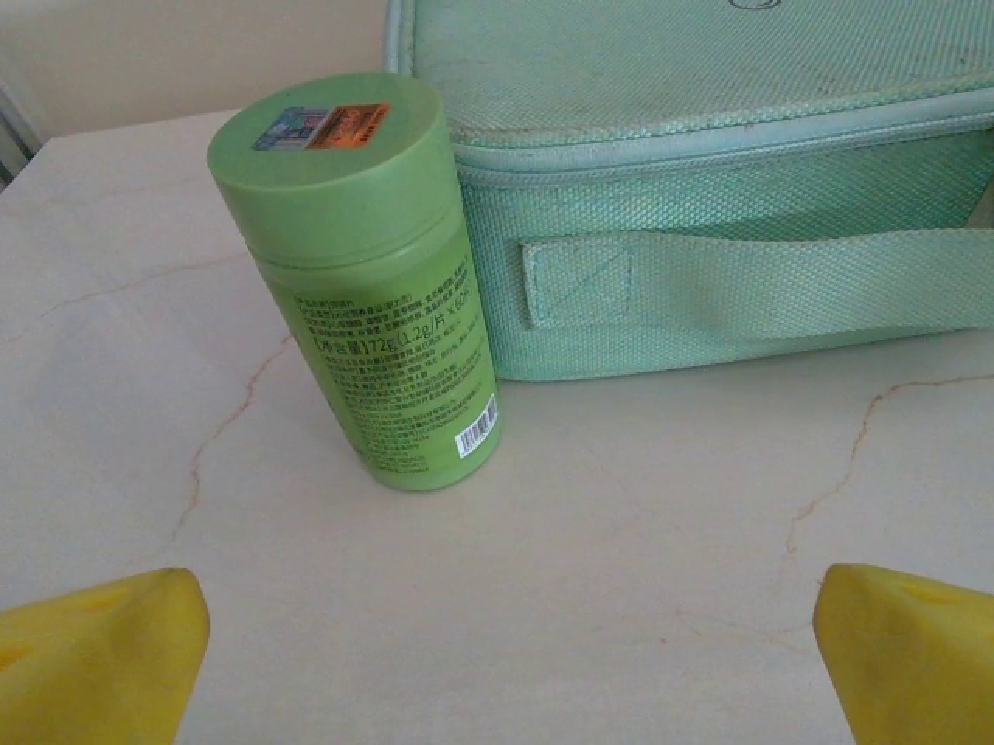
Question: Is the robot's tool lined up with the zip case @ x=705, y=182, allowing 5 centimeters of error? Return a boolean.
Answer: False

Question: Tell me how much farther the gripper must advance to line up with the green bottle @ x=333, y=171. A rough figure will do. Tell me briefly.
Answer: 5 centimeters ahead.

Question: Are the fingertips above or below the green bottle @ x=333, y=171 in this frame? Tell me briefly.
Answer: In the frame, the fingertips are below the green bottle @ x=333, y=171.

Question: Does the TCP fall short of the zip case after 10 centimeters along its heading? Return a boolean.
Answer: False

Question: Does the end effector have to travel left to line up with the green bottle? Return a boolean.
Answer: True

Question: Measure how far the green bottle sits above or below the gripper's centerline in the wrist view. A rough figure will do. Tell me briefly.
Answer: You need 6 centimeters up.

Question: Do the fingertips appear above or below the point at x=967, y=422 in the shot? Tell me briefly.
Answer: The fingertips appear below the point at x=967, y=422 in the shot.

